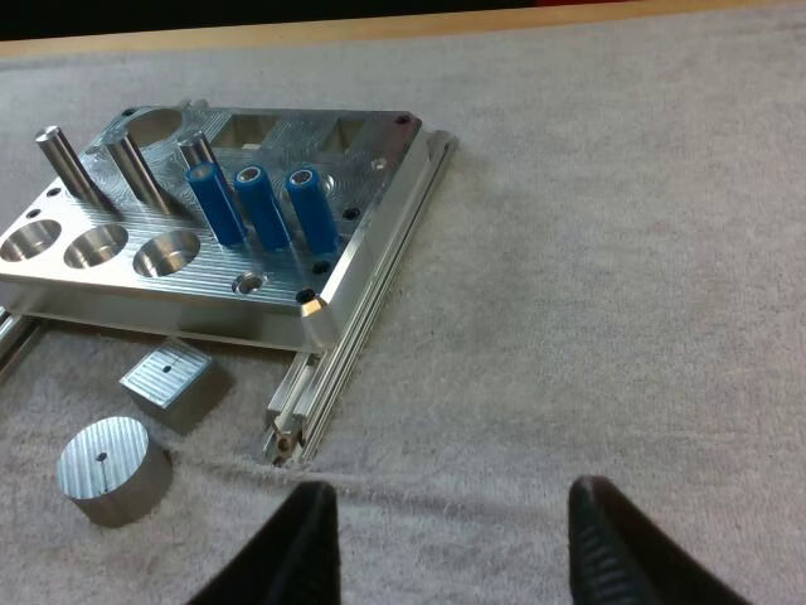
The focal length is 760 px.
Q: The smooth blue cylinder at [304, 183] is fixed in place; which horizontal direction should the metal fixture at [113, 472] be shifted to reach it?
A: Right.
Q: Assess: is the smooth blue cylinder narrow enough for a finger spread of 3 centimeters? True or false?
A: True.
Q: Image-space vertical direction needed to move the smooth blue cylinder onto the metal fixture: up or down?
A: Down.
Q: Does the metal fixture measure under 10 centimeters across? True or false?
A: True.
